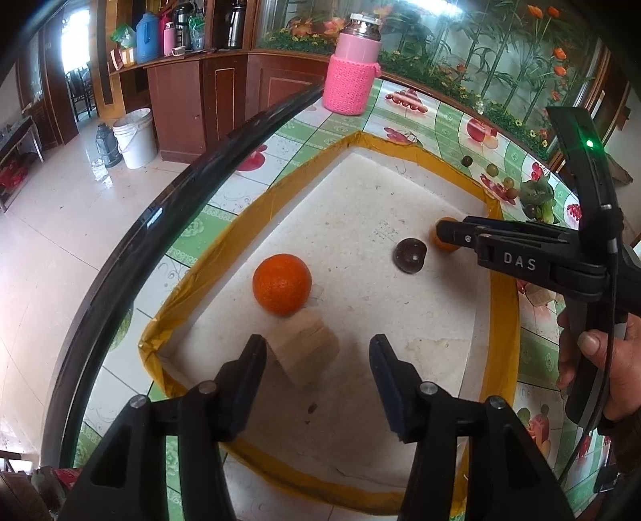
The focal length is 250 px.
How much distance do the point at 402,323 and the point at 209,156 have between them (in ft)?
0.795

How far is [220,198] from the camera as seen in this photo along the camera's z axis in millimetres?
196

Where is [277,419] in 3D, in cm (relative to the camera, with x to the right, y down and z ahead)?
(-2.1, 7.8, 11.7)

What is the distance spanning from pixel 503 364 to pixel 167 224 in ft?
0.849

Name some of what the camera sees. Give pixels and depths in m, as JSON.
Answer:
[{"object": "tan ridged block", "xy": [304, 344], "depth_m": 0.109}, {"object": "white tray", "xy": [497, 320], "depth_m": 0.144}, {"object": "dark round fruit", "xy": [409, 255], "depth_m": 0.174}]

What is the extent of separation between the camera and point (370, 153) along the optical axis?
0.257 meters

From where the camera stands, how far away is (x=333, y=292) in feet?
0.545

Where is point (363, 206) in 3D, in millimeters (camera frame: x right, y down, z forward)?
(44, -63, 217)

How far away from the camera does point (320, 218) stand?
0.199m

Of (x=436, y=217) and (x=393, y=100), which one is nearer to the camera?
(x=436, y=217)

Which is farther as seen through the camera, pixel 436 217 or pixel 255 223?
pixel 436 217

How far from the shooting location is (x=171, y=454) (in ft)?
0.307

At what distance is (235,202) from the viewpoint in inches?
7.72

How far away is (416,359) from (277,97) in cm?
136.4

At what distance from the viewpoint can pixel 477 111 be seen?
2.703 ft

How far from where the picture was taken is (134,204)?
3.609ft

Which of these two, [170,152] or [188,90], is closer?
[188,90]

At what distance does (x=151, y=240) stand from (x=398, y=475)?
0.234 m
